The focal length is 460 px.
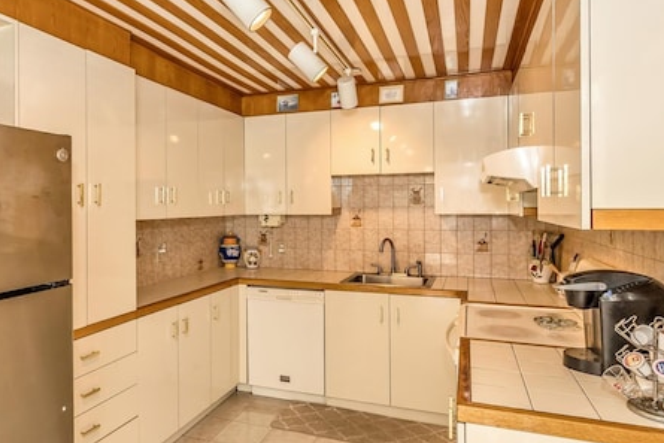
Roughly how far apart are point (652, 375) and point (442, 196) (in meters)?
2.12

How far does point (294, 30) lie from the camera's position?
2.34m

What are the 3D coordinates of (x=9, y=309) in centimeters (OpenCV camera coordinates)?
(-100, 28, 132)

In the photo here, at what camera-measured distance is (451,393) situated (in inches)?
118

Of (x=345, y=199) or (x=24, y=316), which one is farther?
(x=345, y=199)

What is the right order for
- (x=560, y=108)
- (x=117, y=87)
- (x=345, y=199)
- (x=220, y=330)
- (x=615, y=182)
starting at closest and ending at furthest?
(x=615, y=182) → (x=560, y=108) → (x=117, y=87) → (x=220, y=330) → (x=345, y=199)

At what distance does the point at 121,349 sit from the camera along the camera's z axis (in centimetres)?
218

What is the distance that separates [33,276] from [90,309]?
603 mm

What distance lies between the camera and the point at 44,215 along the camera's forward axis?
4.78 ft

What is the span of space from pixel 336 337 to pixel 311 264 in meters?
0.79

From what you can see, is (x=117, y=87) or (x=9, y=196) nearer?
(x=9, y=196)

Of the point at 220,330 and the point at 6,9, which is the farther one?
the point at 220,330

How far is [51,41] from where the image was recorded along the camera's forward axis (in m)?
1.78

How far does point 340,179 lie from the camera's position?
12.4 ft

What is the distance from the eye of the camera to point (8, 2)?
1613 millimetres

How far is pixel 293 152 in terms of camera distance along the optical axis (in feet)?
11.9

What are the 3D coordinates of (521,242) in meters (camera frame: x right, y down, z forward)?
(1.32, 0.15, 3.45)

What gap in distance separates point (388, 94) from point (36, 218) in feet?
8.56

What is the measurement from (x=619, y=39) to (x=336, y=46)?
5.61 ft

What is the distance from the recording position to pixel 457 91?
3335 mm

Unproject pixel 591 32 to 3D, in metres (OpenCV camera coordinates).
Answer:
(0.63, -0.47, 1.20)

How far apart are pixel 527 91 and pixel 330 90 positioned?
1675 mm

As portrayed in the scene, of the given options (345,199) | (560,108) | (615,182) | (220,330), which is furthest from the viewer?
(345,199)
